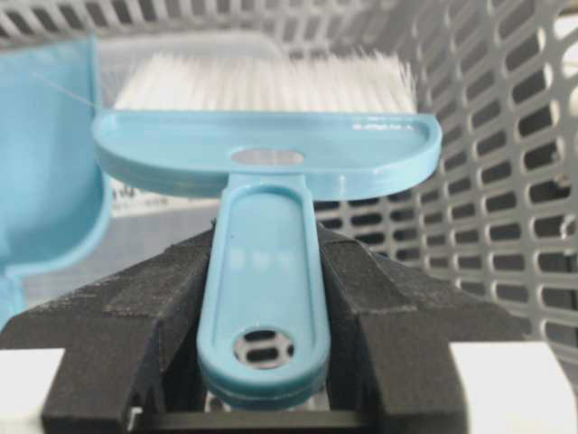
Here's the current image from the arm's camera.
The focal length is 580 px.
**For this image, is the camera closer to the point at x=427, y=249 or not, when compared with the point at x=103, y=198? (yes/no)**
No

**For this image, is the camera closer to the point at x=424, y=27 or not, when compared with the point at x=526, y=201? (yes/no)**
No

**the point at x=489, y=61 further than 18 cm from cam
(yes/no)**
Yes

**Q: distance between the point at x=489, y=61 and the point at x=103, y=198?**
Roughly 23.2 cm

**Estimate the camera's range to the point at x=470, y=145.**
Roughly 33.8 cm

**Depth reading at the point at x=101, y=181?**
Roughly 35.1 cm

**What's the distance between the point at x=101, y=181 and the point at x=427, y=249?**
Roughly 22.2 cm

**What distance is there between the point at x=470, y=145 and the point at x=526, y=201?**
Roughly 6.0 cm

